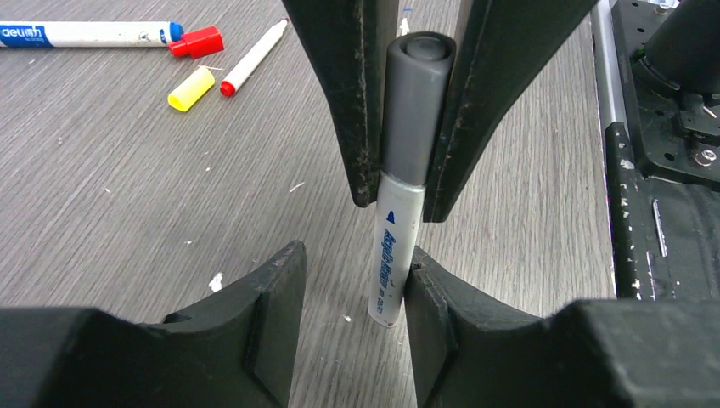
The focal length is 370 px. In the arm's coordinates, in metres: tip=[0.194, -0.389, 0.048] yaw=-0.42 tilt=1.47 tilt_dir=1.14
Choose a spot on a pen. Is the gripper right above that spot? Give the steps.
Pen: at (392, 255)
Where the gripper would land: (353, 250)
Gap right in the picture ≈ 0.010 m
Gap up in the picture ≈ -0.022 m
Picture right, in the arm's axes = (cos(yaw), sin(yaw)) = (cos(-0.42), sin(-0.42)) = (0.913, -0.408)
Picture up, in the arm's axes = (-sin(yaw), cos(yaw)) = (0.408, 0.913)
Move = gap right * picture right + gap up * picture up = 0.010 * (0.913, -0.408) + (-0.022) * (0.408, 0.913) = (0.000, -0.024) m
Target = tip + move = (0.194, -0.389) + (0.000, -0.024) = (0.194, -0.413) m
Length of the move = sqrt(0.000^2 + (-0.024)^2) = 0.024 m
Lined up (within 0.02 m)? 0.024 >= 0.02, so no
